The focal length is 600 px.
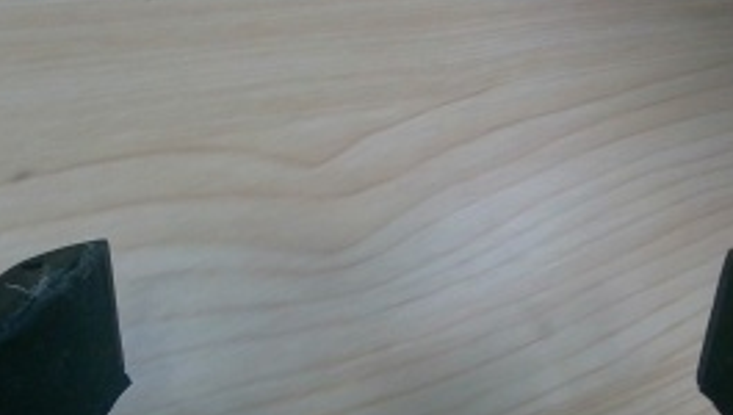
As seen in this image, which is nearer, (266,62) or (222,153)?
(222,153)

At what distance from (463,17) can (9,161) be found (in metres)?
0.136

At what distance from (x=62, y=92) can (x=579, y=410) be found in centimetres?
14.3

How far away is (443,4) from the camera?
0.644 feet

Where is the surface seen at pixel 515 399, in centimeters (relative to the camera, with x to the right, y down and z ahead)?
(3.1, 4.0, 12.4)

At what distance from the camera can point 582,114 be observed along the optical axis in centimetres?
17.7

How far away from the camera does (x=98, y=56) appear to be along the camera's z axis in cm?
15.8

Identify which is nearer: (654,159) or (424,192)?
(424,192)

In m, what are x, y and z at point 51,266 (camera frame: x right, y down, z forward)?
(-0.042, 0.008, 0.079)

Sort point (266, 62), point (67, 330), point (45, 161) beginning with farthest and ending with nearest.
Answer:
1. point (266, 62)
2. point (45, 161)
3. point (67, 330)

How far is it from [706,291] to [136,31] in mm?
163

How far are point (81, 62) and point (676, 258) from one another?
16.1 centimetres

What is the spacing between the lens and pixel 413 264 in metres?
0.139

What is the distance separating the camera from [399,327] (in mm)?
129

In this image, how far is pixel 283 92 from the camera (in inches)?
6.39

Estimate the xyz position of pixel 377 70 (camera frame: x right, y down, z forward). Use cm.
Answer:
(0.3, -3.9, 17.3)

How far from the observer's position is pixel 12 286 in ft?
0.242

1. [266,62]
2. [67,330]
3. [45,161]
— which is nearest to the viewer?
[67,330]

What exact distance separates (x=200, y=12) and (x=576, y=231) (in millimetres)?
120

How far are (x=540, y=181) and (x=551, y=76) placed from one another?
4.3 centimetres

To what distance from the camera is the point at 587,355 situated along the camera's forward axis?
0.133m

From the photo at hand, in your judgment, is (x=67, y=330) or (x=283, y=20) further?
(x=283, y=20)

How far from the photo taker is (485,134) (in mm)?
166
